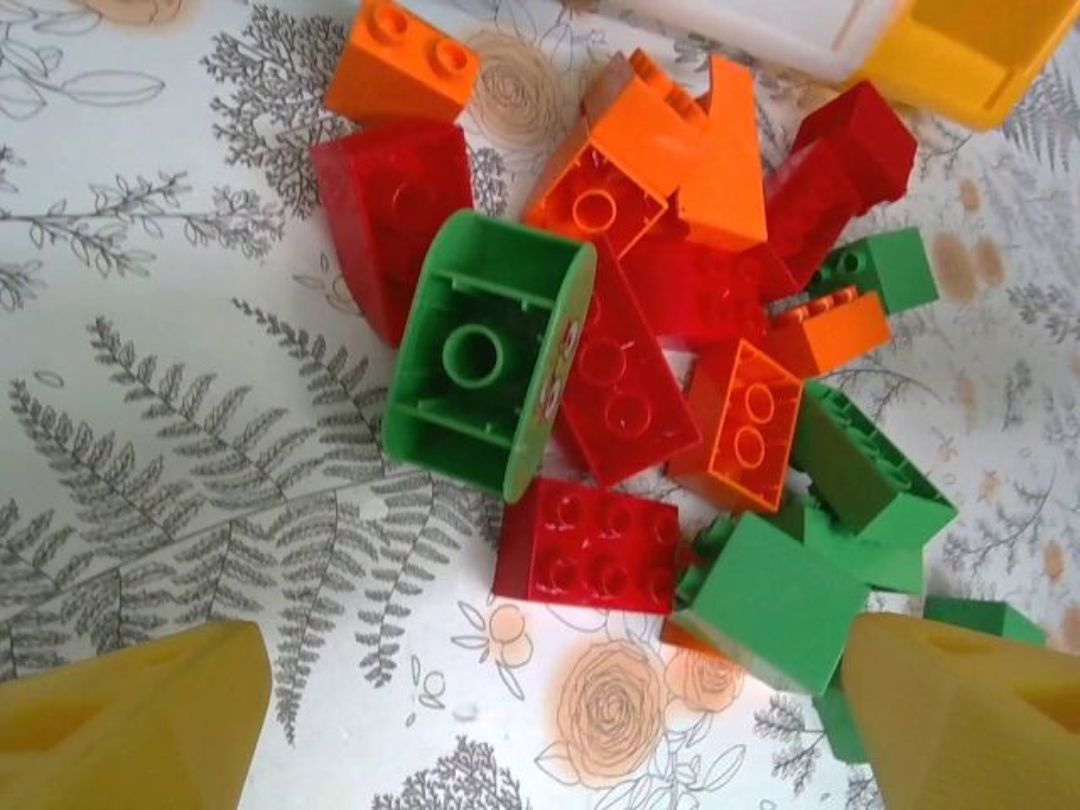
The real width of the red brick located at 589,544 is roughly 3.2 centimetres.
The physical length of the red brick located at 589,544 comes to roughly 5.1 centimetres.
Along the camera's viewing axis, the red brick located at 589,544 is 17.4 centimetres out.
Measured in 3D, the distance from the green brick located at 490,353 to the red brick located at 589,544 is 6.0 centimetres.
